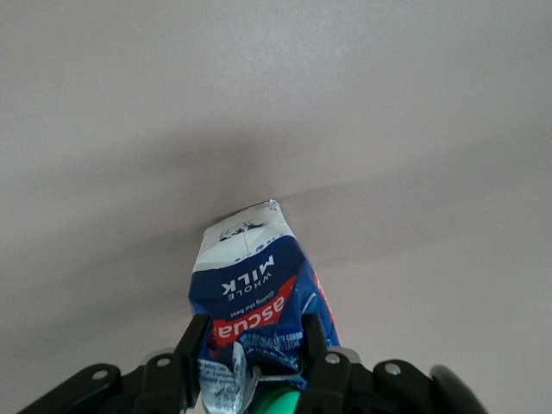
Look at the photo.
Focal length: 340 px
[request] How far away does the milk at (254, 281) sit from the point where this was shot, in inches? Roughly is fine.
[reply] It's roughly 7 in from the lens.
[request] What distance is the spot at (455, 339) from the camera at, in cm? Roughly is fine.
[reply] Depth: 39 cm.
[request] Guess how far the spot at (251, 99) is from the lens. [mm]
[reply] That's 284 mm.
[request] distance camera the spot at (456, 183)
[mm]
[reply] 324 mm.
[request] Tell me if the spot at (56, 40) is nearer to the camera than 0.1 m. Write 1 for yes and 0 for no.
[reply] 0
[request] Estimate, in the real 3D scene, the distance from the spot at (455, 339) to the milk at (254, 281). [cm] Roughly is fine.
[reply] approx 33 cm
